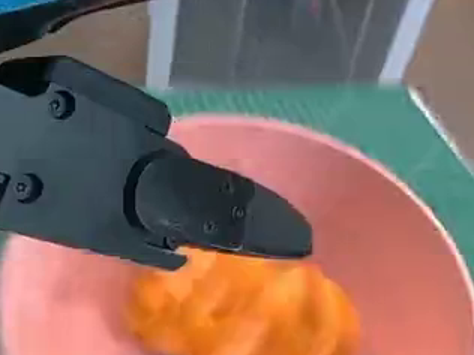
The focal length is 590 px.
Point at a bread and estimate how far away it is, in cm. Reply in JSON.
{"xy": [252, 319], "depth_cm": 25.5}
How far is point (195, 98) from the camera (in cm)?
49.0
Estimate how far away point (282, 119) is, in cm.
48.8
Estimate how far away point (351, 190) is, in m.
0.305
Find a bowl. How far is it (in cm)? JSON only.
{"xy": [408, 246], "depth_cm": 28.6}
